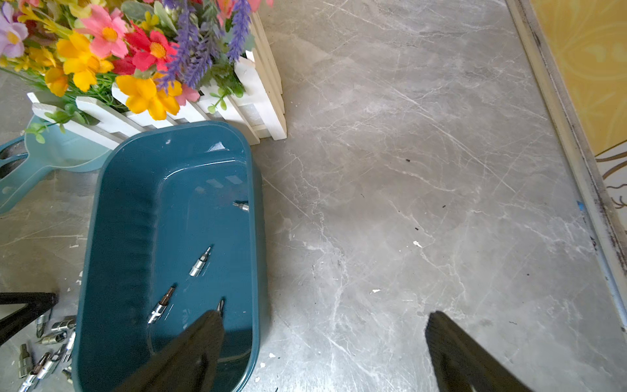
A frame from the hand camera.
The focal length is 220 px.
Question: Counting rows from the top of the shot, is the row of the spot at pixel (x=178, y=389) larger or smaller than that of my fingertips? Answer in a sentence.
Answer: The row number is larger for the spot at pixel (x=178, y=389).

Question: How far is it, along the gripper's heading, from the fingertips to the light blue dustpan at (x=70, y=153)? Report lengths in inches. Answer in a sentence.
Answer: Ignoring sideways offset, the light blue dustpan at (x=70, y=153) is ahead of the fingertips along the gripper's axis by 9.5in.

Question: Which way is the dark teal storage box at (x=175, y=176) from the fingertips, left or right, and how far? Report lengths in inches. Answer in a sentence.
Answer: Measured sideways from the fingers, the position of the dark teal storage box at (x=175, y=176) is 7.7in to the left.

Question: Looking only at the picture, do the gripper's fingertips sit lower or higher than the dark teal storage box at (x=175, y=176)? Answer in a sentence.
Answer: In the picture, the gripper's fingertips appear lower than the dark teal storage box at (x=175, y=176).

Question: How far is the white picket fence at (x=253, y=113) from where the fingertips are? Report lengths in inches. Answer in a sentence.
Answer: Measured at the fingertips, my distance to the white picket fence at (x=253, y=113) is 8.7in.

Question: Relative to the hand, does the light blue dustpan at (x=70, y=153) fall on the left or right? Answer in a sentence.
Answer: Relative to my fingers, the light blue dustpan at (x=70, y=153) is on my left.

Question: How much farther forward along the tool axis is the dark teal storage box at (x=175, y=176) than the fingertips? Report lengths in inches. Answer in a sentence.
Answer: To be level with the dark teal storage box at (x=175, y=176), the gripper must still advance 8.2in.

